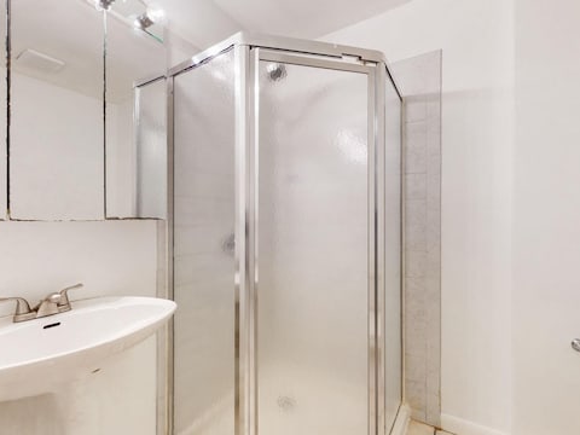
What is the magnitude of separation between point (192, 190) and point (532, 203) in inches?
56.1

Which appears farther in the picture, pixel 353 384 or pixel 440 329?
pixel 440 329

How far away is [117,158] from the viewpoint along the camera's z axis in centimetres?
111

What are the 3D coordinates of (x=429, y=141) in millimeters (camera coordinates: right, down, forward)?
(730, -396, 1517)

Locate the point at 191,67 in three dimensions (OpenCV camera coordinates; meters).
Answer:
(-0.41, -0.63, 1.20)

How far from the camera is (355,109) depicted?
1.13 m

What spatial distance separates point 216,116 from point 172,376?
114 centimetres

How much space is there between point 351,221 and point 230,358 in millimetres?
687

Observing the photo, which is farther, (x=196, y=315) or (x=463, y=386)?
(x=463, y=386)

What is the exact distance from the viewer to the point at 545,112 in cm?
119

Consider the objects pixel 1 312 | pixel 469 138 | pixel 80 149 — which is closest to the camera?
pixel 1 312

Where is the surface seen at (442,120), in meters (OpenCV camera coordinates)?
(0.78, -0.50, 1.49)

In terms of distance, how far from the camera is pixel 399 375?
1505 millimetres

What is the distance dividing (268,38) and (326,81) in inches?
10.2

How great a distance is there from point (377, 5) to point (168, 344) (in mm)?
2032

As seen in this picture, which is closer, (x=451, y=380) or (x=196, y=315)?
(x=196, y=315)

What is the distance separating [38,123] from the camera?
0.90 meters

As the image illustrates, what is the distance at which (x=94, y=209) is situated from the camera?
1.04 meters

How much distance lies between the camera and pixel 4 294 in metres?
0.85

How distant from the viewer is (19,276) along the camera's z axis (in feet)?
2.87

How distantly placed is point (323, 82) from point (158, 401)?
1.50 metres

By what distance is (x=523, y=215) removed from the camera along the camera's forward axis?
1241 millimetres

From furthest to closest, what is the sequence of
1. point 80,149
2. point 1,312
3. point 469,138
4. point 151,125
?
point 469,138, point 151,125, point 80,149, point 1,312
